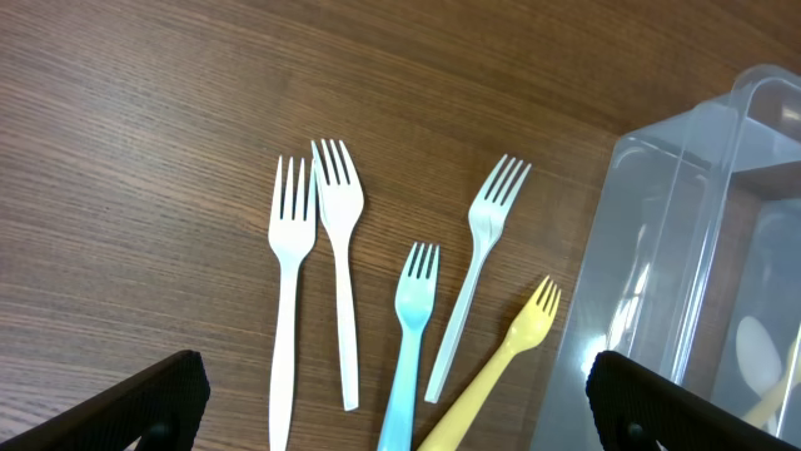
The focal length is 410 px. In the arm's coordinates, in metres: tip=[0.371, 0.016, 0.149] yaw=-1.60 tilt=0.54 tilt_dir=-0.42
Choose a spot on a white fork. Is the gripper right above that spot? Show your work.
White fork: pixel (293, 221)
Spot straight below the gripper: (341, 291)
Gap right in the picture ≈ -0.028 m
Gap up in the picture ≈ 0.042 m
Picture right, in the arm's axes = (cos(yaw), sin(yaw)) = (cos(-1.60), sin(-1.60)) = (-0.029, -1.000)
Picture up, in the arm's axes = (-sin(yaw), cos(yaw)) = (1.000, -0.029)
Move = gap right × picture right + gap up × picture up = -0.028 × (-0.029, -1.000) + 0.042 × (1.000, -0.029) = (0.043, 0.027) m
Goal = tip + move = (0.371, 0.016) + (0.043, 0.027) = (0.414, 0.043) m
Distance to move = √(0.043² + 0.027²) = 0.051 m
Lined up (within 0.02 m)? 0.051 ≥ 0.02, so no
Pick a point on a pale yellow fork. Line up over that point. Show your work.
Pale yellow fork: pixel (532, 323)
Spot straight below the gripper: (341, 291)
Gap right in the picture ≈ 0.128 m
Gap up in the picture ≈ -0.023 m
Picture right, in the arm's axes = (cos(yaw), sin(yaw)) = (cos(-1.60), sin(-1.60)) = (-0.029, -1.000)
Picture up, in the arm's axes = (-sin(yaw), cos(yaw)) = (1.000, -0.029)
Move = gap right × picture right + gap up × picture up = 0.128 × (-0.029, -1.000) + (-0.023) × (1.000, -0.029) = (-0.027, -0.127) m
Goal = tip + move = (0.371, 0.016) + (-0.027, -0.127) = (0.344, -0.111) m
Distance to move = √((-0.027)² + (-0.127)²) = 0.130 m
Lined up already (within 0.02 m)? 0.130 ≥ 0.02, so no
